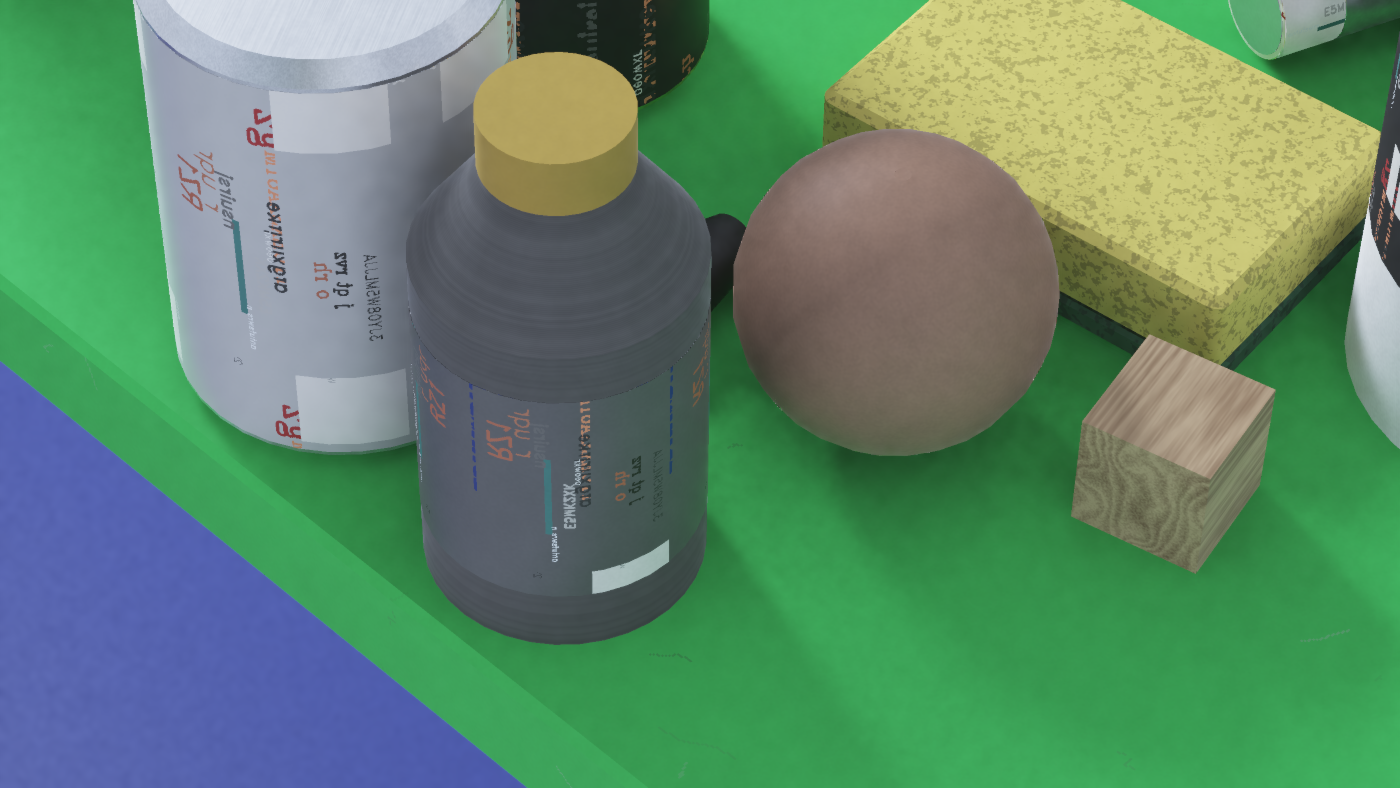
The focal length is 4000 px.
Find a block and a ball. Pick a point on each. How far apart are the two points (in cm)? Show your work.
Block: pixel (1172, 453), depth: about 79.4 cm
Ball: pixel (895, 292), depth: about 78.4 cm
Offset across the image: about 6.4 cm
Depth offset = 79.4 - 78.4 = 1.0 cm
Total distance = sqrt(offset across the image^2 + depth offset^2) = sqrt(6.4^2 + 1.0^2) = 6.5 cm
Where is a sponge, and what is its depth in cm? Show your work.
Pixel: (1133, 160)
Edges: (873, 49), (1323, 277)
Size in pixels = sqrt((1323 - 873)^2 + (277 - 49)^2) = 504 px
Physical size: about 11.0 cm
Depth = focal length * physical size / size in pixels = 4000 * 11.0 / 504 = 87.3 cm
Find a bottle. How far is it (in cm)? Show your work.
Pixel: (560, 363)
Edges: (411, 348), (709, 348)
Size in pixels = 709 - 411 = 298 px
Physical size: about 5.6 cm
Depth = focal length * physical size / size in pixels = 4000 * 5.6 / 298 = 75.2 cm
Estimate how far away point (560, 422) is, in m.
0.749
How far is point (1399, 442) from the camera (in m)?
0.834
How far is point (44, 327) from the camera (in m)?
0.859
